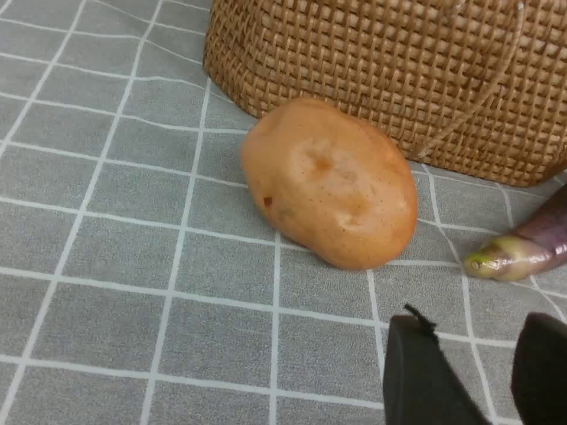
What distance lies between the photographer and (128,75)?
354 millimetres

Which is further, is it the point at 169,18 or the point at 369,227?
the point at 169,18

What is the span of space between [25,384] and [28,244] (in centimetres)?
7.0

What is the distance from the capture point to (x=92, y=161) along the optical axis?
28.9cm

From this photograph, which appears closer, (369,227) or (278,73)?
(369,227)

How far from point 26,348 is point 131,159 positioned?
0.409ft

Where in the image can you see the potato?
[330, 182]

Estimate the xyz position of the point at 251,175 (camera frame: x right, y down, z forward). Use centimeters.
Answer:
(-1.5, -1.8, 25.8)

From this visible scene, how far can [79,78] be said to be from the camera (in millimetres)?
338

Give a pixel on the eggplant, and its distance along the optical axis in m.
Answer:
(564, 227), 0.298 m

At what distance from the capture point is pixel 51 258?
0.778 feet

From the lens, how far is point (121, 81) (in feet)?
1.138

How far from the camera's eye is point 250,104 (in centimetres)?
33.0

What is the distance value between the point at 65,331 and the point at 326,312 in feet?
0.383

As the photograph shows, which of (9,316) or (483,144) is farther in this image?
(483,144)

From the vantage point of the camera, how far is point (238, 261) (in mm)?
264

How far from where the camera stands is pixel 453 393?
87 mm

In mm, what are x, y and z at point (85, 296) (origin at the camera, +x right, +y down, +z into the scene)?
(-85, 36, 228)

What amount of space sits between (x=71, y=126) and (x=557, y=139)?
0.279 metres
